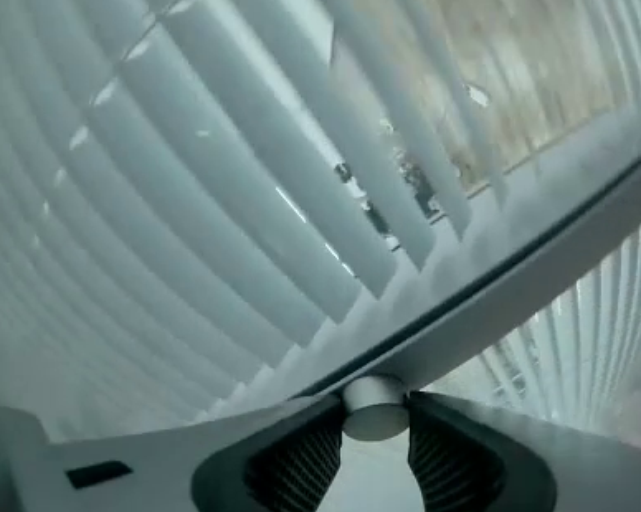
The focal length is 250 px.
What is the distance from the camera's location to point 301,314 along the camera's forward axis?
11.8 centimetres

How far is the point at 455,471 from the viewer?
58 mm

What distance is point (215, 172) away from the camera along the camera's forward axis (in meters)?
0.106

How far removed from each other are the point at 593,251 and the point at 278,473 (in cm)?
16.4

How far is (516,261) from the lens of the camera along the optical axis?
8.6cm

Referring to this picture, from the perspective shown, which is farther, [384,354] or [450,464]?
[384,354]

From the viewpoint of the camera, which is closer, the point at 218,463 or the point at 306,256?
the point at 218,463

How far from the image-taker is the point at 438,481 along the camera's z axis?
6.7 cm

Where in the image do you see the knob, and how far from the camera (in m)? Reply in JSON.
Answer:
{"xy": [375, 407], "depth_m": 0.094}

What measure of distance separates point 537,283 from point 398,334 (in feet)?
0.227

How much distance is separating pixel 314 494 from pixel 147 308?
0.111m

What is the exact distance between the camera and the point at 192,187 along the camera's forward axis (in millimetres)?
110

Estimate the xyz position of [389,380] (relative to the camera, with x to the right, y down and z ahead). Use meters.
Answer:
(0.029, 0.055, 0.100)

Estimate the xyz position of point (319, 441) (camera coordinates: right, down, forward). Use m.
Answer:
(-0.003, 0.074, 0.087)

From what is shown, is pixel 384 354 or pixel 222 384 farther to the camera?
pixel 222 384

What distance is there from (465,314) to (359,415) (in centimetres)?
6.4

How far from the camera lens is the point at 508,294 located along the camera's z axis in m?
0.087

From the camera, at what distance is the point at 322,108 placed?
7.4 cm
